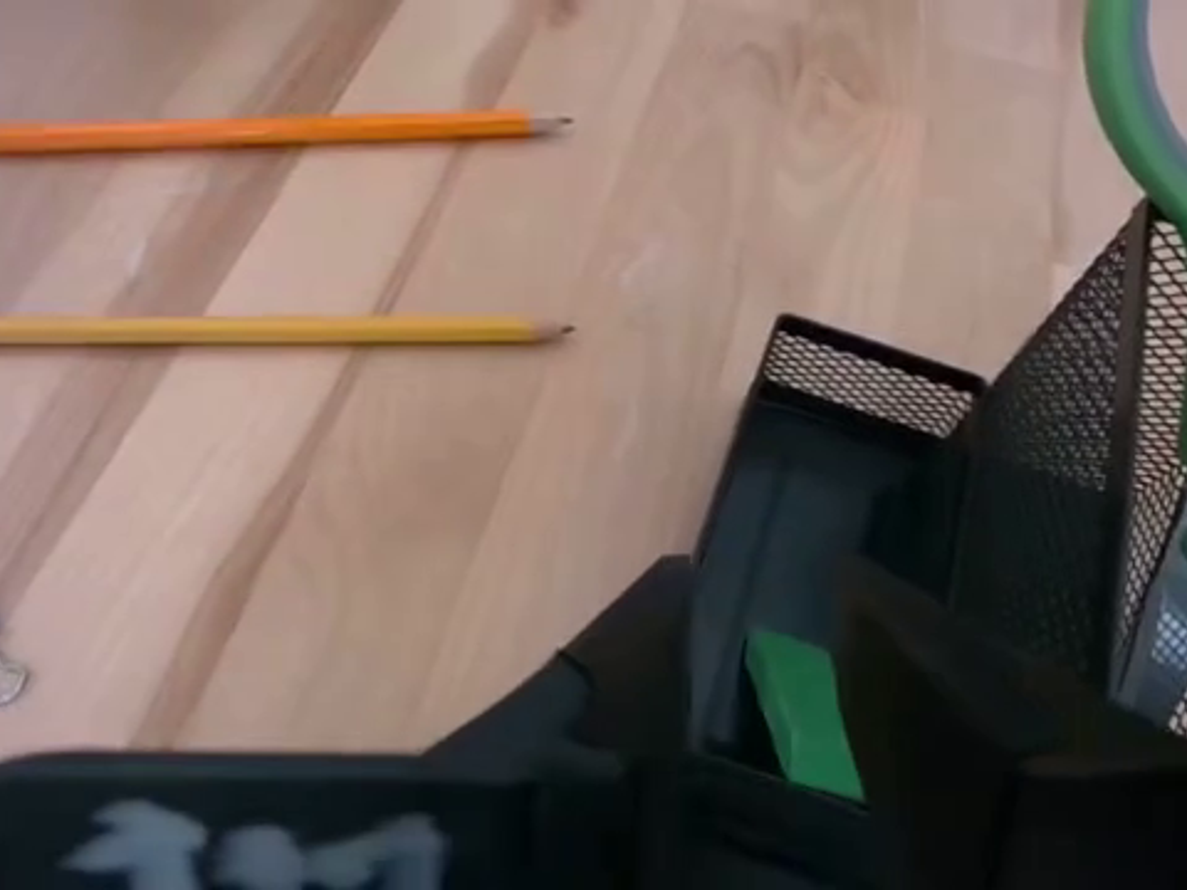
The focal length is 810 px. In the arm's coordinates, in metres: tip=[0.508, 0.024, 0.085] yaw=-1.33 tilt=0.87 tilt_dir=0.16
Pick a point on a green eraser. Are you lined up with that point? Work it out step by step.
Green eraser: at (790, 666)
Where the gripper would land if lowered straight down: (689, 709)
Gap right in the picture ≈ 0.022 m
Gap up in the picture ≈ 0.008 m
Picture right, in the arm's axes = (cos(yaw), sin(yaw)) = (cos(-1.33), sin(-1.33)) = (0.238, -0.971)
Picture up, in the arm's axes = (-sin(yaw), cos(yaw)) = (0.971, 0.238)
Move = gap right × picture right + gap up × picture up = 0.022 × (0.238, -0.971) + 0.008 × (0.971, 0.238) = (0.013, -0.019) m
New position = tip + move = (0.508, 0.024) + (0.013, -0.019) = (0.521, 0.005) m
Distance to move = √(0.013² + (-0.019)²) = 0.023 m
Lined up (within 0.02 m)? 0.023 ≥ 0.02, so no
